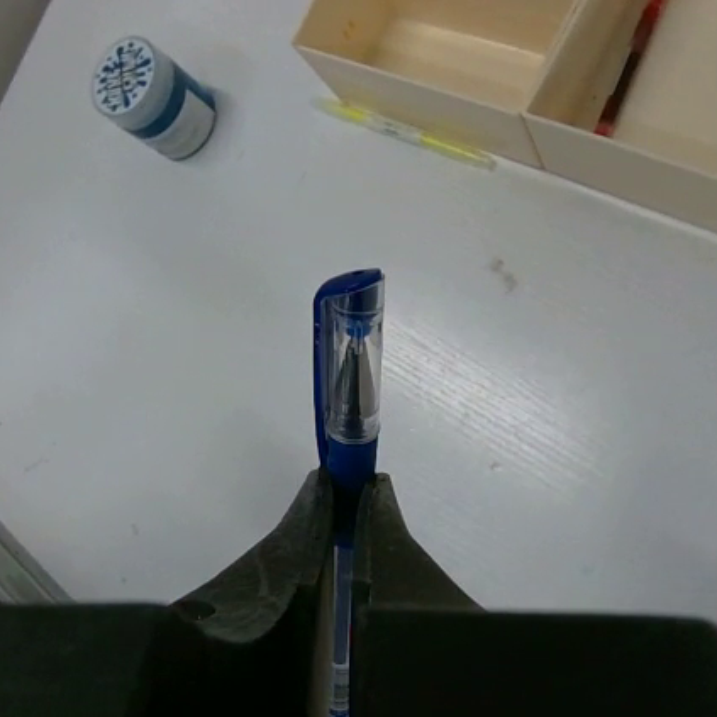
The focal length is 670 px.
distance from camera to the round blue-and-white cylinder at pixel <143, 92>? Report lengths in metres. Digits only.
0.477
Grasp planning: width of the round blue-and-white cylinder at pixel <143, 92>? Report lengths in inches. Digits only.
2.4
